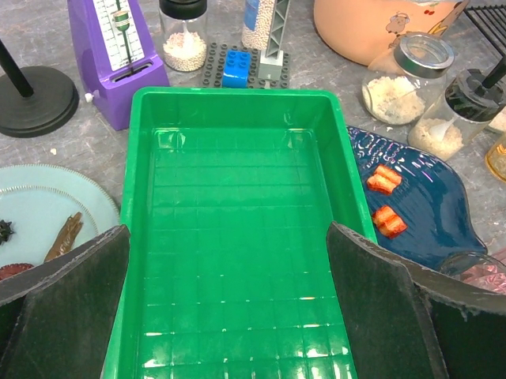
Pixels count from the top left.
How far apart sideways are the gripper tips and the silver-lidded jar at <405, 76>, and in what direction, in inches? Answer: right by 8.6in
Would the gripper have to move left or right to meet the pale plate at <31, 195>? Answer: left
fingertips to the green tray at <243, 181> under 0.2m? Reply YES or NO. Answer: NO
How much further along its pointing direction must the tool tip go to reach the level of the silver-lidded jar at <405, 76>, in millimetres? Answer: 297mm
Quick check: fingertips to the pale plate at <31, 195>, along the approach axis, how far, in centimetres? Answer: 15.8cm
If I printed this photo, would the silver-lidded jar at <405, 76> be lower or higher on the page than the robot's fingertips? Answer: higher
